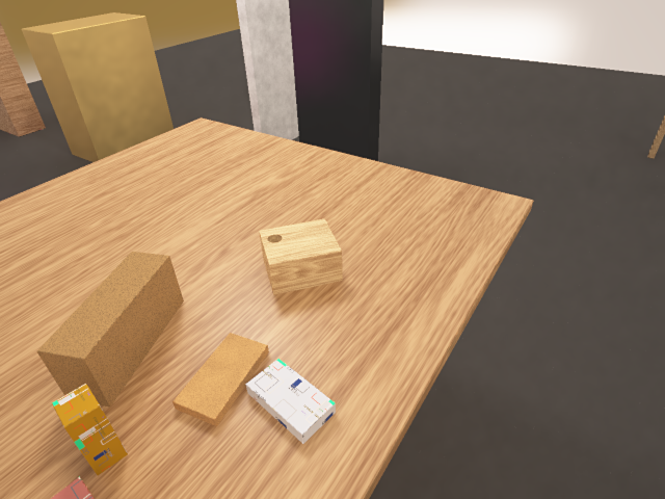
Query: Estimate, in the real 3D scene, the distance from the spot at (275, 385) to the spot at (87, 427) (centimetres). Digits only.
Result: 22.6
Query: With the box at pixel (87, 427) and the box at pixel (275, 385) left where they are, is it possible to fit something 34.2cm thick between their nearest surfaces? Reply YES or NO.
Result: NO.
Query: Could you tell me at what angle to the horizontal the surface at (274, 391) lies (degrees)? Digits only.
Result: 0
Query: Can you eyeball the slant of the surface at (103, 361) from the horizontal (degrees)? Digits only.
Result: 90
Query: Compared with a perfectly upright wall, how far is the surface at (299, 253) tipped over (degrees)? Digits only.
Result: 89
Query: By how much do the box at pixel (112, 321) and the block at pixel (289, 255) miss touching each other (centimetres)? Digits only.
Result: 15.4
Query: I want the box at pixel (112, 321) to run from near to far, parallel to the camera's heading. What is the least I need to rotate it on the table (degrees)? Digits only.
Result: 13
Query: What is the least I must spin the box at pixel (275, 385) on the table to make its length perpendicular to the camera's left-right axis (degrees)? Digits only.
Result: 46
